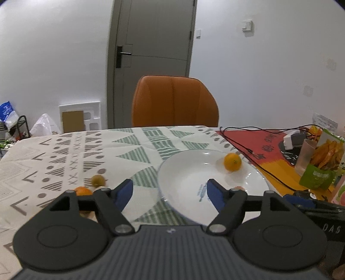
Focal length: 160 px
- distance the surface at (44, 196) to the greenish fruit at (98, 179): 11.4 cm
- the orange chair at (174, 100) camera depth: 81.6 cm
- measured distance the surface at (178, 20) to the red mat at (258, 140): 157.4 cm
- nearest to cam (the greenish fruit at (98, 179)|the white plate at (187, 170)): the greenish fruit
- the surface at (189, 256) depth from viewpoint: 4.5 cm
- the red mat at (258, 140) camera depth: 55.5 cm
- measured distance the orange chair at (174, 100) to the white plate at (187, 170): 56.5 cm
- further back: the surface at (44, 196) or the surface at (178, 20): the surface at (178, 20)
